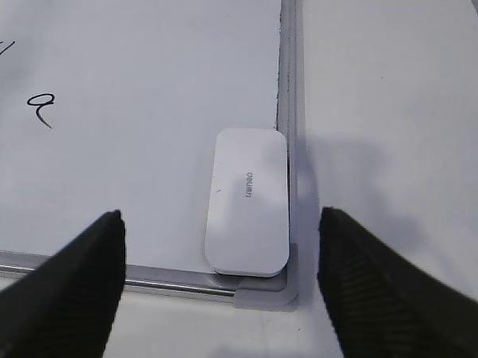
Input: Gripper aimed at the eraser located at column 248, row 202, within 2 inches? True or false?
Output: False
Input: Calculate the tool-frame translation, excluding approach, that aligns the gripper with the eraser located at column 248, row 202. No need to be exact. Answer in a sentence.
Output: Aligning the claw with the eraser located at column 248, row 202 in the gripper frame takes 2 centimetres to the right and 9 centimetres down.
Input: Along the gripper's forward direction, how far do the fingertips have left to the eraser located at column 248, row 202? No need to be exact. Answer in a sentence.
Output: For the fingertips to be even with the eraser located at column 248, row 202, the arm must advance 16 centimetres.
